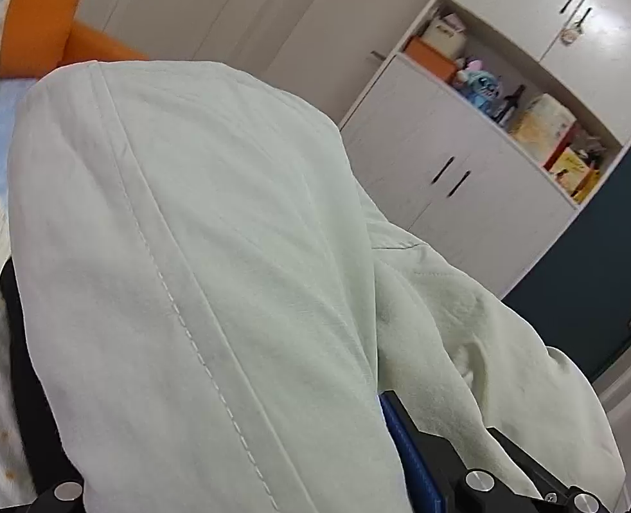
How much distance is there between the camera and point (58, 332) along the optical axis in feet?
0.275

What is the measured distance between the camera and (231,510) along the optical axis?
0.067 meters

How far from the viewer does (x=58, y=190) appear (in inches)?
3.99

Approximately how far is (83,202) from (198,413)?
6.8 centimetres

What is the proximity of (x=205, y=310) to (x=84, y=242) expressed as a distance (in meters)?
0.041

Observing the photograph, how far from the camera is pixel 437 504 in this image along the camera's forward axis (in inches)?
2.98

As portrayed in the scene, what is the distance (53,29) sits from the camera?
26.24 inches

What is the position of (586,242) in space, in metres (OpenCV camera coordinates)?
(1.288, -0.115, 1.557)

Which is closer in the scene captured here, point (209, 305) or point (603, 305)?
point (209, 305)

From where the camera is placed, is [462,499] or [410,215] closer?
[462,499]

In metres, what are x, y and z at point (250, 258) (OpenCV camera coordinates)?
(-0.017, 0.000, 0.104)

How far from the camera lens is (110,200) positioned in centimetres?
9.9

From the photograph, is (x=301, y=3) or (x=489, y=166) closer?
(x=489, y=166)

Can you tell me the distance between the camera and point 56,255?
9.3 centimetres

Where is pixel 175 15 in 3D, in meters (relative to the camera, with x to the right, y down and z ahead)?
(-0.605, -1.165, 1.543)

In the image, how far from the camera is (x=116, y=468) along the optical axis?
6.8cm

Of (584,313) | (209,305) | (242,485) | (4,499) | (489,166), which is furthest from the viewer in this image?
(584,313)

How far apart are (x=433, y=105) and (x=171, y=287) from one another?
155.6cm

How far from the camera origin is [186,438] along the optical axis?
74 mm

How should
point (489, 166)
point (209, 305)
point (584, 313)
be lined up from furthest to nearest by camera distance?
point (584, 313) > point (489, 166) > point (209, 305)

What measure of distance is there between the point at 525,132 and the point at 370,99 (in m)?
0.632

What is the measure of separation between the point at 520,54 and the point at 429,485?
1.753 metres

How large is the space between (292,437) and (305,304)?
3.6 cm
